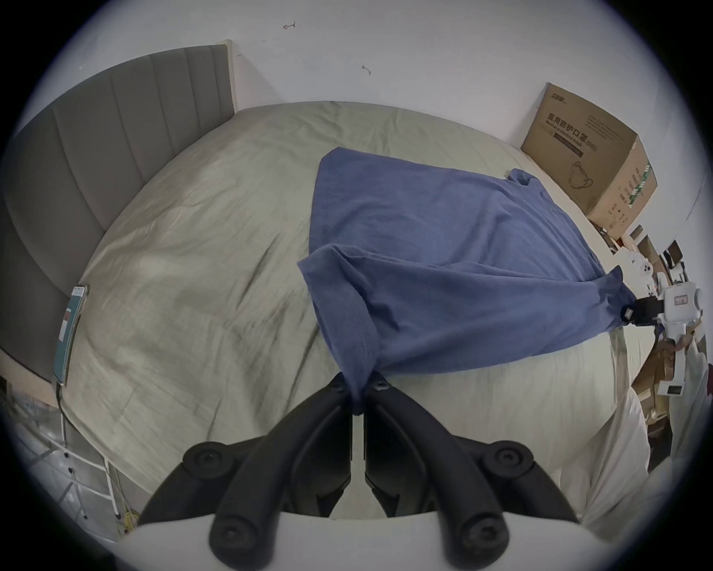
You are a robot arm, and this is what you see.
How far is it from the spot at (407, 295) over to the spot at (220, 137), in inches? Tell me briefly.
The distance of the spot at (407, 295) from the spot at (220, 137) is about 25.4 inches.
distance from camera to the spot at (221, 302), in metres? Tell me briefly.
The spot at (221, 302) appears at a camera distance of 0.168 metres.
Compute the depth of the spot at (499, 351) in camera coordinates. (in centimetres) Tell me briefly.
In this image, the depth of the spot at (499, 351) is roughly 16.6 centimetres.
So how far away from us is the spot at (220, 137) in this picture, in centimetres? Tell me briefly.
In this image, the depth of the spot at (220, 137) is roughly 41.4 centimetres.
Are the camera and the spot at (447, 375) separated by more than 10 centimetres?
Yep
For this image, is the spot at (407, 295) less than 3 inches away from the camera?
Nope
